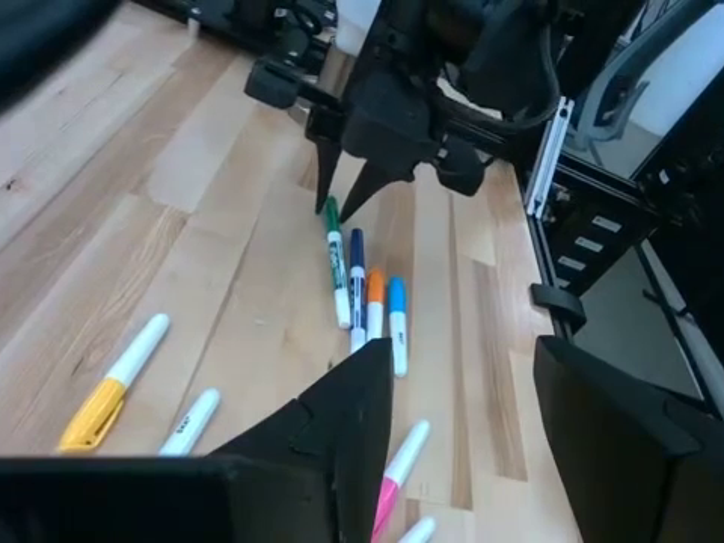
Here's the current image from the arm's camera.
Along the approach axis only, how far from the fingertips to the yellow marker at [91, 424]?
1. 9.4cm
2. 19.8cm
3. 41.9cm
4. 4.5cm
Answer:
1. 9.4cm
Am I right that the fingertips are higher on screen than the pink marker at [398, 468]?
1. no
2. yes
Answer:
2. yes
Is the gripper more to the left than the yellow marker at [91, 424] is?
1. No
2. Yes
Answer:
1. No
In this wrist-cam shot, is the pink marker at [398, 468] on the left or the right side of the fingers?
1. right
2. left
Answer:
2. left
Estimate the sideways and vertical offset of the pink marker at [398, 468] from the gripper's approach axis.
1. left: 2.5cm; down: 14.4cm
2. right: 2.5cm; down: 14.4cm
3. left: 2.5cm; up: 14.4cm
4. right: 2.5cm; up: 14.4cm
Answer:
1. left: 2.5cm; down: 14.4cm
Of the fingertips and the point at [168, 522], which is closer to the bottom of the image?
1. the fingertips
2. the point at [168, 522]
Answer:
2. the point at [168, 522]
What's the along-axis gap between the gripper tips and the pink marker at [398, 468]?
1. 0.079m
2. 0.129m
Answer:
2. 0.129m
